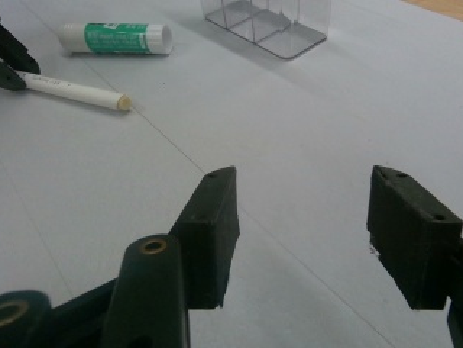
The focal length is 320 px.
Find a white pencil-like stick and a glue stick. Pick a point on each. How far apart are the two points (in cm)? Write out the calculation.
White pencil-like stick: at (87, 94), depth ≈ 24.1 cm
Glue stick: at (94, 38), depth ≈ 27.4 cm
Difference in the image plane ≈ 6.0 cm
Depth difference = 27.4 − 24.1 = 3.3 cm
Total distance = √(difference in the image plane² + depth difference²) = √(6.0² + 3.3²) = 6.8 cm
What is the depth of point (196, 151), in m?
0.211
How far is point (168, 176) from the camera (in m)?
0.199
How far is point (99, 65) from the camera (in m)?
0.280
